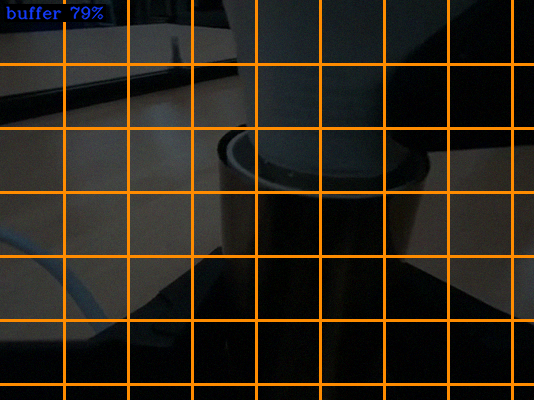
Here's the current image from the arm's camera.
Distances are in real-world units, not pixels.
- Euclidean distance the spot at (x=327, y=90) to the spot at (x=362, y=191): 1.9 cm.
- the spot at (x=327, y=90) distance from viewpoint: 5.3 cm.
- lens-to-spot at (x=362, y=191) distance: 6.2 cm.
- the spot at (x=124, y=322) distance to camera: 6.4 cm.
